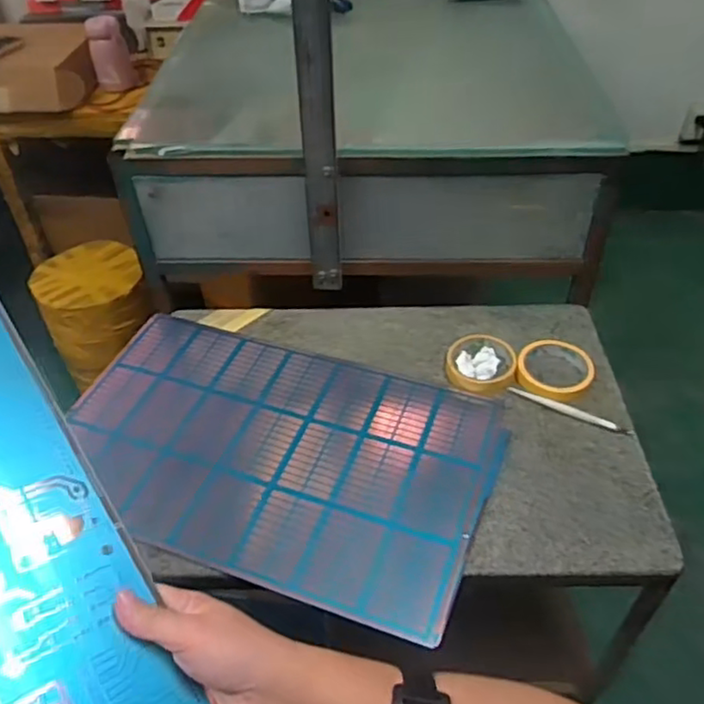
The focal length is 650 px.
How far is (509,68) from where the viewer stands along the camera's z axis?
1.048m

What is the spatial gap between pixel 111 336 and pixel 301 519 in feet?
2.377

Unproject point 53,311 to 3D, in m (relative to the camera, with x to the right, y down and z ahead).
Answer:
(-0.560, -0.075, 1.219)

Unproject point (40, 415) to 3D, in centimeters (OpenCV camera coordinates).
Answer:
(-21.7, 4.4, 45.3)

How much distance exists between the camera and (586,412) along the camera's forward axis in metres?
0.784

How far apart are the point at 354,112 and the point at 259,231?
40.1 cm

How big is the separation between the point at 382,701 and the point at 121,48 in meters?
1.291

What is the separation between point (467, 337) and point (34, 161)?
1.106 m

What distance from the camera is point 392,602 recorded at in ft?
2.061

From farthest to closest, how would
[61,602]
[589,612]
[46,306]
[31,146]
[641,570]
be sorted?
1. [31,146]
2. [46,306]
3. [589,612]
4. [641,570]
5. [61,602]

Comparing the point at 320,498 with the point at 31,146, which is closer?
the point at 320,498

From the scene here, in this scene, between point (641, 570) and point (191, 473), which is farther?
point (191, 473)

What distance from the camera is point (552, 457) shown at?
752mm

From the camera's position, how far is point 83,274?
1281 mm

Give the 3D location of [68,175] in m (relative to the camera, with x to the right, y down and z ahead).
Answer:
(-0.645, -0.402, 1.476)

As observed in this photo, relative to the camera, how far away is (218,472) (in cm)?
74.3

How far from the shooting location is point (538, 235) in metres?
0.862

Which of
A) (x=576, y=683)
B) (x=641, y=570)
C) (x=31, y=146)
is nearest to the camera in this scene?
(x=641, y=570)

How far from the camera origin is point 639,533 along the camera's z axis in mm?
684

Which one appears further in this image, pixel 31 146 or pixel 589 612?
pixel 31 146

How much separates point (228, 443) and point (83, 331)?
2.016 ft

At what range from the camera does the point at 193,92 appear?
982 mm

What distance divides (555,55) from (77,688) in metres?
1.026
